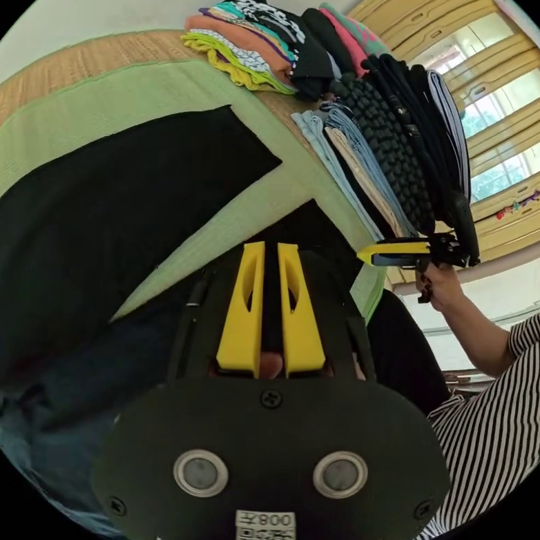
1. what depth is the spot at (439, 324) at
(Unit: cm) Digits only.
146.3
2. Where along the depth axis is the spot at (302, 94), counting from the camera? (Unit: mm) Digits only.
348
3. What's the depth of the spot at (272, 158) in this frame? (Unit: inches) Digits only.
13.6
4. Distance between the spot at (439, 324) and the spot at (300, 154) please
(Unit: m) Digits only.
2.108
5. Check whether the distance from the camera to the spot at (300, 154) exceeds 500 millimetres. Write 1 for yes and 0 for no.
0
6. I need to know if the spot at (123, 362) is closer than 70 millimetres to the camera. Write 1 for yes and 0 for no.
0
